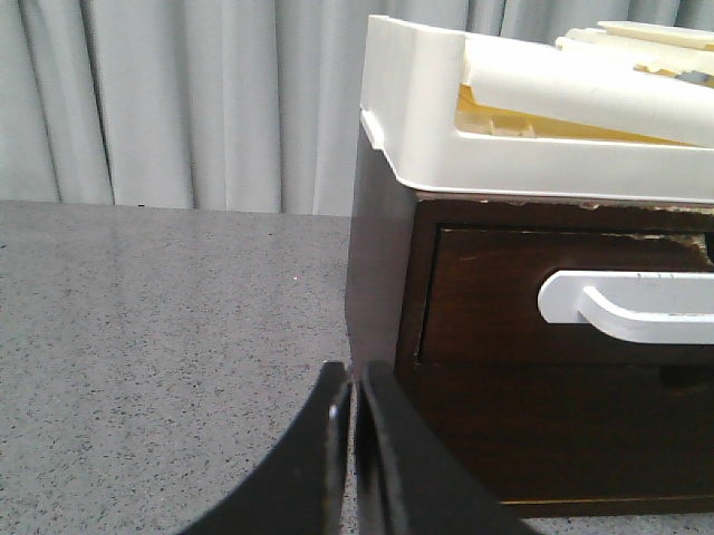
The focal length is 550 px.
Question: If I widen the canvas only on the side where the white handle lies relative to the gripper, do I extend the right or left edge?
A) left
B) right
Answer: B

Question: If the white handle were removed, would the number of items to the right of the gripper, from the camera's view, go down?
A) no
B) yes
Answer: B

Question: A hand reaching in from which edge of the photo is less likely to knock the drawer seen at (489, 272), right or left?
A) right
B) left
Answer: B

